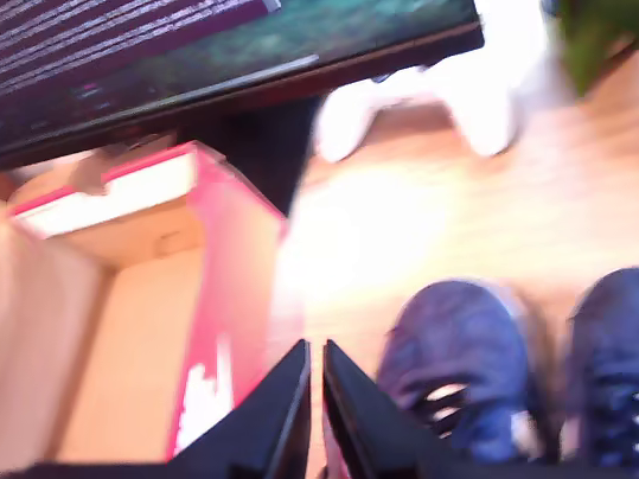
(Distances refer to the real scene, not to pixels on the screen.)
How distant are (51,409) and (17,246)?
0.460ft

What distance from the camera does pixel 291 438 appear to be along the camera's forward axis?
0.094 meters

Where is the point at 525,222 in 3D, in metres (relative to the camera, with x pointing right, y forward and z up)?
(0.132, 0.350, 0.011)

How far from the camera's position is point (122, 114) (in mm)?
405

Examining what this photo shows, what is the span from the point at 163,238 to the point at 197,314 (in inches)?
5.73

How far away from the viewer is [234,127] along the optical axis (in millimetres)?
552

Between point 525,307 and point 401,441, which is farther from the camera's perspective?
point 525,307

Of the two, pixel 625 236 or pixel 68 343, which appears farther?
pixel 68 343

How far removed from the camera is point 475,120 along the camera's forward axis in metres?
0.372

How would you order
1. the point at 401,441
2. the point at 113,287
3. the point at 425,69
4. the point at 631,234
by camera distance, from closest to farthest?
the point at 401,441, the point at 631,234, the point at 425,69, the point at 113,287

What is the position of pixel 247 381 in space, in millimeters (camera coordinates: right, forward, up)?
(-48, 359, -95)

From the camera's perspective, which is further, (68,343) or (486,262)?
(68,343)

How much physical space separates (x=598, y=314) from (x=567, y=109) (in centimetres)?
18.2

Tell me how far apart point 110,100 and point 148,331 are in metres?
0.189

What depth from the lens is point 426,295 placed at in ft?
1.013

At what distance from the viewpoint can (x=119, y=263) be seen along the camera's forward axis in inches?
19.92

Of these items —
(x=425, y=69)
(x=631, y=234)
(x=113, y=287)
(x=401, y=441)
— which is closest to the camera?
(x=401, y=441)

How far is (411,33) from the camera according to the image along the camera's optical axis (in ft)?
0.964

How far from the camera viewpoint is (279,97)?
35.5 centimetres

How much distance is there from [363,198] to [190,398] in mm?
203

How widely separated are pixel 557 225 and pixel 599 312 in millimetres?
93

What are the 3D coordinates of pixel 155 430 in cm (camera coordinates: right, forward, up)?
(-11.9, 39.0, -13.9)

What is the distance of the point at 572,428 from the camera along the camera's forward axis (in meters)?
0.230
